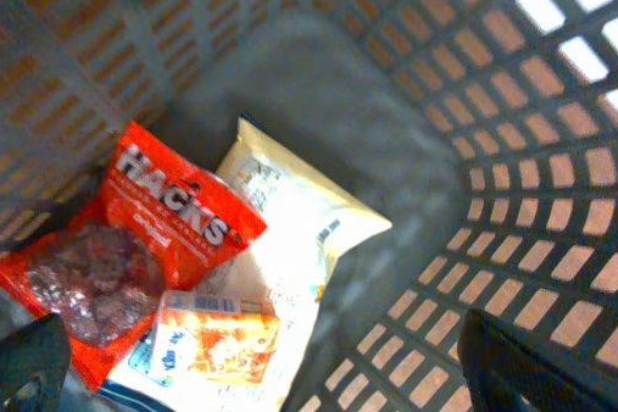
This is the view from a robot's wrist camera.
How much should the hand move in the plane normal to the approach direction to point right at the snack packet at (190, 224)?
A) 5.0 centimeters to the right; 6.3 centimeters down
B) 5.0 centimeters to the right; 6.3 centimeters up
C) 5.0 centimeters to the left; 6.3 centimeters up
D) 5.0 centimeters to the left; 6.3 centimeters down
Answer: D) 5.0 centimeters to the left; 6.3 centimeters down
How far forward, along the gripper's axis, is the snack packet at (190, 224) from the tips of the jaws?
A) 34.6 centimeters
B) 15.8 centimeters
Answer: B) 15.8 centimeters
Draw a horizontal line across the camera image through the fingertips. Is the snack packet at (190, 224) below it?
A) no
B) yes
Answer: A) no
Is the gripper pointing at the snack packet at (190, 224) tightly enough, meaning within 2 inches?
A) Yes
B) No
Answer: B) No
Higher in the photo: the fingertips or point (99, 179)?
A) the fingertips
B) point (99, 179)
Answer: B) point (99, 179)
